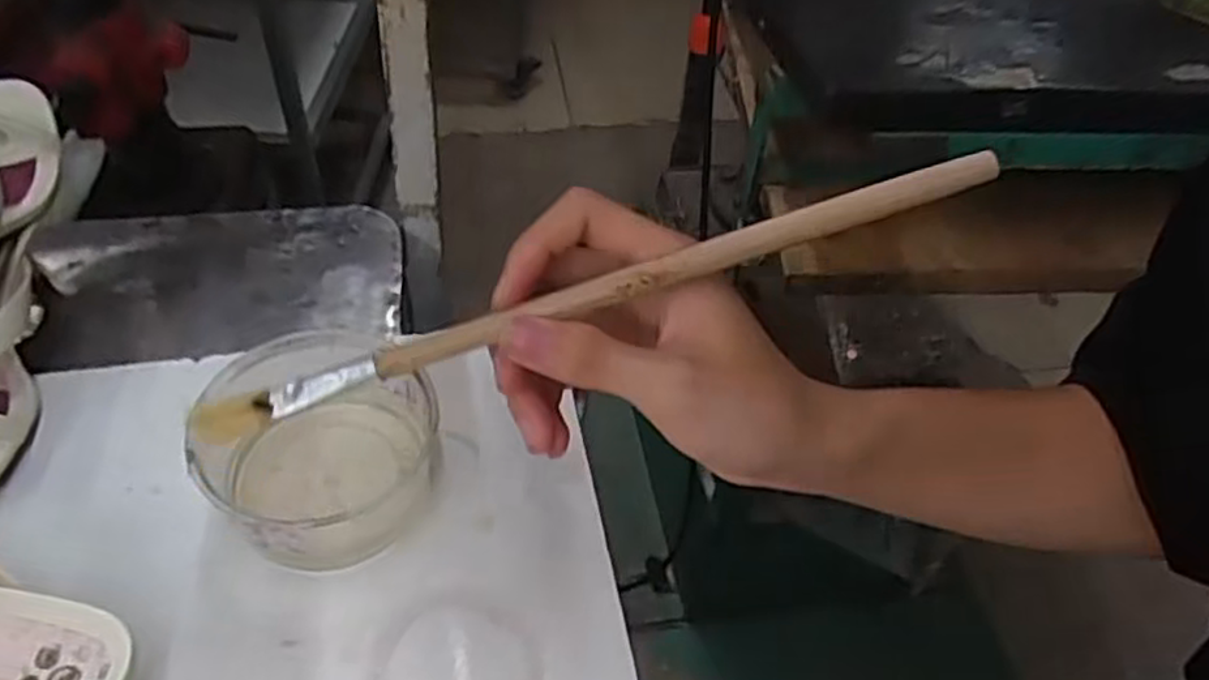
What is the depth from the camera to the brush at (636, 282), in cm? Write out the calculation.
Edges: (192, 435), (999, 164)
Physical size across the view ~ 27.1 cm
Size in the image = sqrt((999 - 192)**2 + (435 - 164)**2) = 851 px
Focal length ~ 890 px
Distance = focal length * physical size / size in the image = 890 * 27.1 / 851 = 28.3 cm
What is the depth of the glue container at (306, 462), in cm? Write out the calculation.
Edges: (184, 451), (441, 451)
Physical size across the view ~ 13.5 cm
Size in the image = 441 - 184 = 257 px
Distance = focal length * physical size / size in the image = 890 * 13.5 / 257 = 46.8 cm
